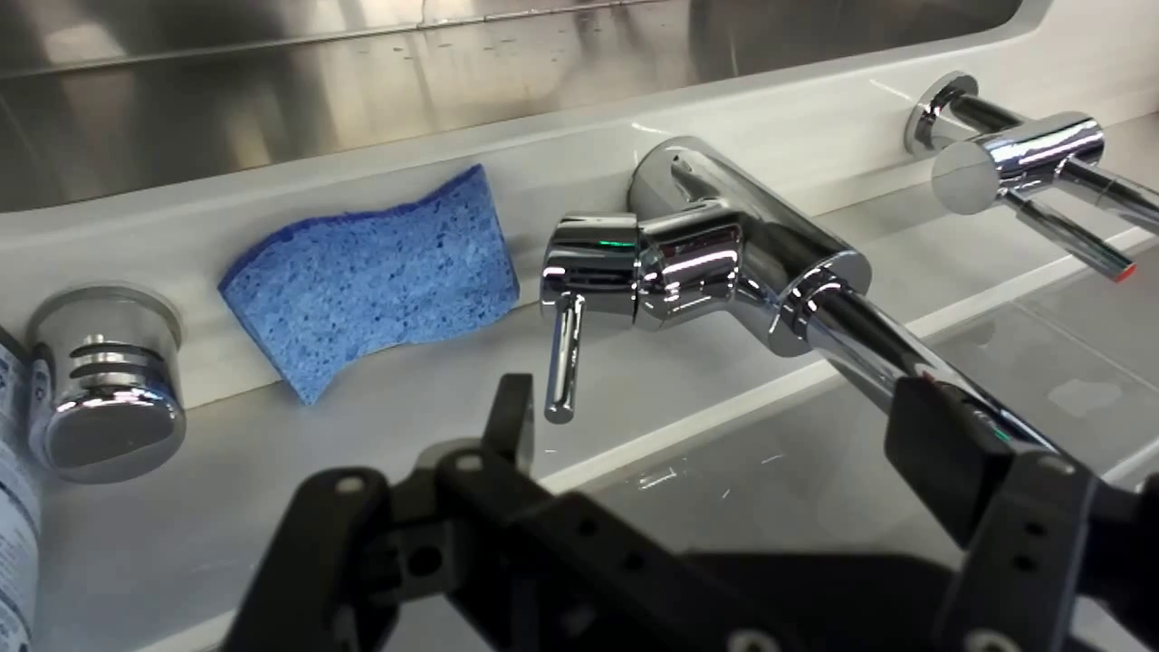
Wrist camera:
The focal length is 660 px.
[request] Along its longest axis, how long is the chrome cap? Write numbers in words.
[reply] Seven centimetres.
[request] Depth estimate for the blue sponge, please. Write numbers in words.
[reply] Twenty-seven centimetres.
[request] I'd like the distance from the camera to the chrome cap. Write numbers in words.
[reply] Twenty centimetres.
